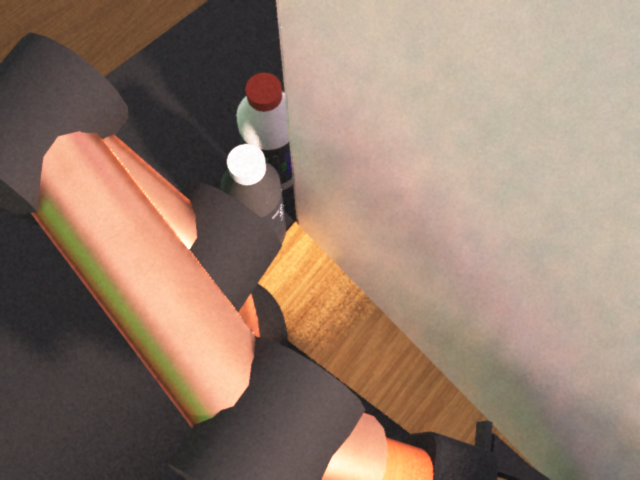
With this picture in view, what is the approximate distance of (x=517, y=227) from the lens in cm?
55.0

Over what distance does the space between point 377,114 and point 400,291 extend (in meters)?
0.247

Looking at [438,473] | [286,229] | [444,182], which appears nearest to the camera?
[444,182]

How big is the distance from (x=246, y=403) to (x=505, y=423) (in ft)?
1.079

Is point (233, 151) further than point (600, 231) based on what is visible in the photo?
Yes

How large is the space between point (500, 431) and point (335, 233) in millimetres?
224

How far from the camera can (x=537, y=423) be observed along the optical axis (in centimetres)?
76.1

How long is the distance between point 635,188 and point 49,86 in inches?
14.20

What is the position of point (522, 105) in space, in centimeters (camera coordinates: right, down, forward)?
(9.3, -6.2, 45.6)

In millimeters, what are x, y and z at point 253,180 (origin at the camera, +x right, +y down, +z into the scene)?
(-54, -48, 798)

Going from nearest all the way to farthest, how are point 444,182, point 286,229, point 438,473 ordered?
1. point 444,182
2. point 438,473
3. point 286,229

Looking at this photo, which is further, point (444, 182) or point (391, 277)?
point (391, 277)

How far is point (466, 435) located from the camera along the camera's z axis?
2.825 feet

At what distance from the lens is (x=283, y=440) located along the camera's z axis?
1.860 ft

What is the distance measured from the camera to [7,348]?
2.948 ft

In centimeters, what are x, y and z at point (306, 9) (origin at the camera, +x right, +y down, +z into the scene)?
(-0.8, -13.5, 57.9)

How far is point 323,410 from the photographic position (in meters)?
0.578

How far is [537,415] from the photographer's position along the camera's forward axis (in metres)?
0.748

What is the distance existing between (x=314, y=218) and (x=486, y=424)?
0.252 m

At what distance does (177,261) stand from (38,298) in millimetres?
360

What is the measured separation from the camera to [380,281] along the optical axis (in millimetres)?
843

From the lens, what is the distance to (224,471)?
21.99 inches
